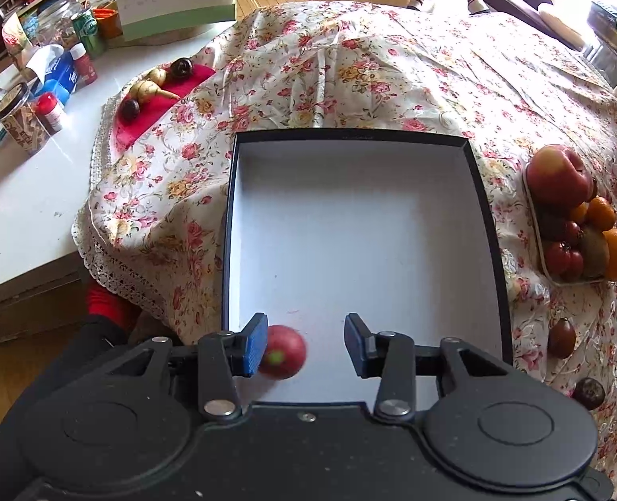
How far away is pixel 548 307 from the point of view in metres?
0.220

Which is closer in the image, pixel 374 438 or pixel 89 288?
pixel 374 438

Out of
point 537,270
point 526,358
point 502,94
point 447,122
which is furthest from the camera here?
point 502,94

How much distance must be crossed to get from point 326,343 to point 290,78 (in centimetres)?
31.6

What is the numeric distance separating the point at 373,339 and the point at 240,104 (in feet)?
1.212

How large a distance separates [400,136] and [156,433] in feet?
0.853

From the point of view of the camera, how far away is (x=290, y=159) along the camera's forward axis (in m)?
0.256

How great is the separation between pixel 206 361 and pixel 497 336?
0.711 ft

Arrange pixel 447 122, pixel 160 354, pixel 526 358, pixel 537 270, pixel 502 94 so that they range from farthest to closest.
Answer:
pixel 502 94 → pixel 447 122 → pixel 537 270 → pixel 526 358 → pixel 160 354

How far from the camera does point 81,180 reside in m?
0.347

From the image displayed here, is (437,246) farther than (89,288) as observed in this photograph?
No

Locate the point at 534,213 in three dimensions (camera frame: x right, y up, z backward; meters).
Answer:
(0.239, 0.040, -0.247)

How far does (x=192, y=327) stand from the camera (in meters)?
0.261

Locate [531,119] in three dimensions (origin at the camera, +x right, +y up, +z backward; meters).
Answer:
(0.336, 0.199, -0.322)

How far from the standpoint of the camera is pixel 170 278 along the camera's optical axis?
31.0 cm

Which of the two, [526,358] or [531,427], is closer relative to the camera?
[531,427]

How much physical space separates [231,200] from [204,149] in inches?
6.91

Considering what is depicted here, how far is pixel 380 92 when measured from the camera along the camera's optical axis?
11.85 inches

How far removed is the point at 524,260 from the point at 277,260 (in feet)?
0.770

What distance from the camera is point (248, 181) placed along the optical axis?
0.255 metres

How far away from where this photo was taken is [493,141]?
27.7 centimetres

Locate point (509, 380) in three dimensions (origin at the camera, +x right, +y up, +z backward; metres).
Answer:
(0.054, -0.035, -0.061)

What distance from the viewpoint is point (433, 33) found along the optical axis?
45.4 cm
